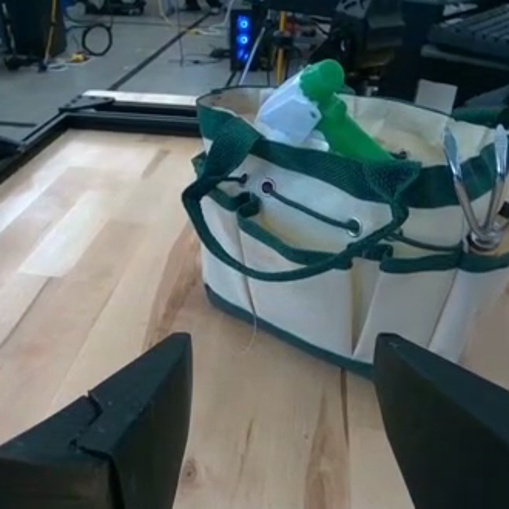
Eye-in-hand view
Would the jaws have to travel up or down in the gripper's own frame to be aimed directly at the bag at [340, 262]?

down

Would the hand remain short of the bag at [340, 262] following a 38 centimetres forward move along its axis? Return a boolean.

false

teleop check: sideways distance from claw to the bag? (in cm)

right: 4.3

